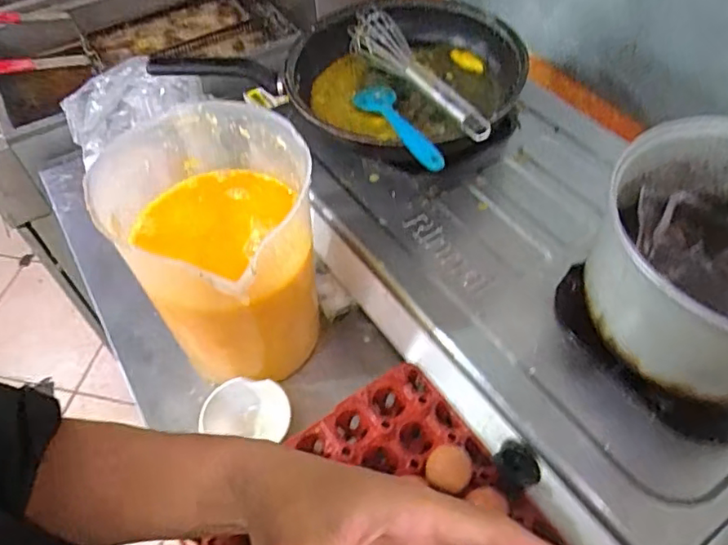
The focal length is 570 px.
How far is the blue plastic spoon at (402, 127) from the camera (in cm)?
64.6
